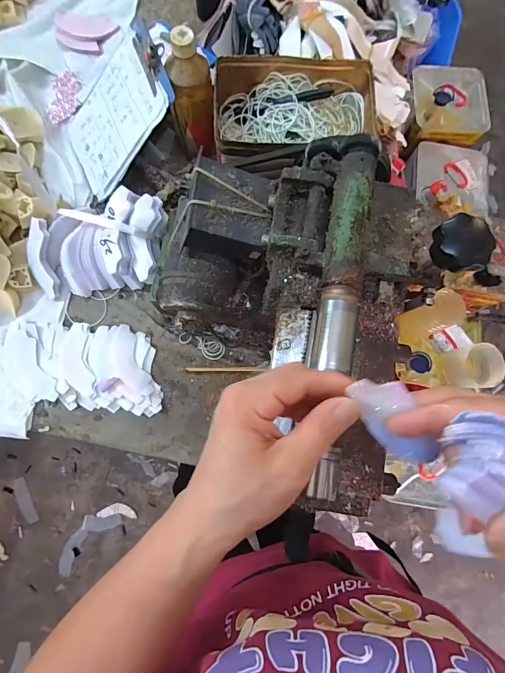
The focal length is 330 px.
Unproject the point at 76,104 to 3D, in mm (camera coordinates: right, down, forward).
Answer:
(-313, -413, 591)

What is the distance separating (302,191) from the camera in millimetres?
338

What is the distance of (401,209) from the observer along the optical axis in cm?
35.3

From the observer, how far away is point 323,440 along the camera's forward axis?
193 mm

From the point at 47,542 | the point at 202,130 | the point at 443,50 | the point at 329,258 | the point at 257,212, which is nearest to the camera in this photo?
the point at 329,258

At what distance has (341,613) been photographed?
252mm

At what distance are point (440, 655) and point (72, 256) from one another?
58.2 centimetres

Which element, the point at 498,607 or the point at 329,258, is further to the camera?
the point at 498,607

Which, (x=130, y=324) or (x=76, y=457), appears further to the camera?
(x=76, y=457)

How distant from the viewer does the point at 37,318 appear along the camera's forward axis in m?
0.522

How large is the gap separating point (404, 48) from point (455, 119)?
1.806 ft

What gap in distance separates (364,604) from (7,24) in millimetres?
1010

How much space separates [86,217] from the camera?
487mm

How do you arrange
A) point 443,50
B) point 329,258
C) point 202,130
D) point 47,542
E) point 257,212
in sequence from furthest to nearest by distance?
point 443,50 → point 47,542 → point 202,130 → point 257,212 → point 329,258

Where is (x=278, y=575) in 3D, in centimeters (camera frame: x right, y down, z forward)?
(2.6, 23.7, 32.9)

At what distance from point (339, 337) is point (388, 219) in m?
0.152

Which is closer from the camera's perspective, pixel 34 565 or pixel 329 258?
pixel 329 258

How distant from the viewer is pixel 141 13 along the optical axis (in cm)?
62.7

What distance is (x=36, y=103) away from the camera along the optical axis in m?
0.594

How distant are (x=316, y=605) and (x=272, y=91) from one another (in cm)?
62.3

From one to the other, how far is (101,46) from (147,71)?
0.251m

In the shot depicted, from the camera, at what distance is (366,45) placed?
0.572 metres

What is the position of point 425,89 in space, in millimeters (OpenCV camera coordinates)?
(521, -744, 1000)
